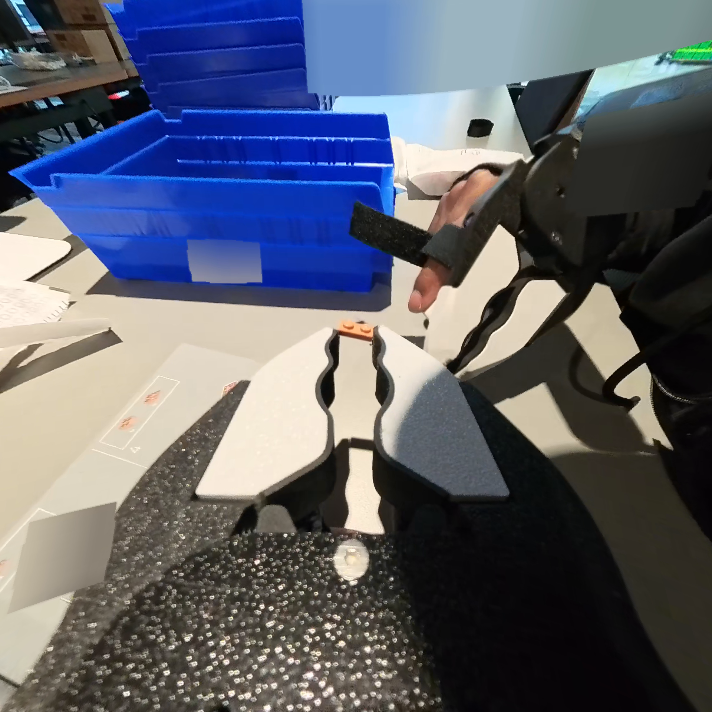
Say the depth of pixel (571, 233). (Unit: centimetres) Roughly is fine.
roughly 17 cm
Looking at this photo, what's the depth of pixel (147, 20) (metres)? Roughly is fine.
roughly 0.43 m
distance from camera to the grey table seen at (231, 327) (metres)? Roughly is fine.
roughly 0.26 m
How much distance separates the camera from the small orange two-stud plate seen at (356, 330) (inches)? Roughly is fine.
roughly 5 in
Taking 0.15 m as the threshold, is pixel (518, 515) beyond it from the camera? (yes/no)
no
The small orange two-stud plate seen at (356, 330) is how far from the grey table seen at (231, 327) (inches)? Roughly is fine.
roughly 7 in
